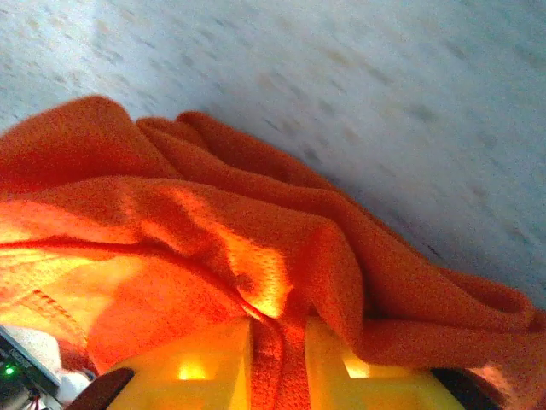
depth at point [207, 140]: 97 mm
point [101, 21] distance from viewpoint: 104 mm
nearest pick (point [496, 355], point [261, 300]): Point [496, 355]
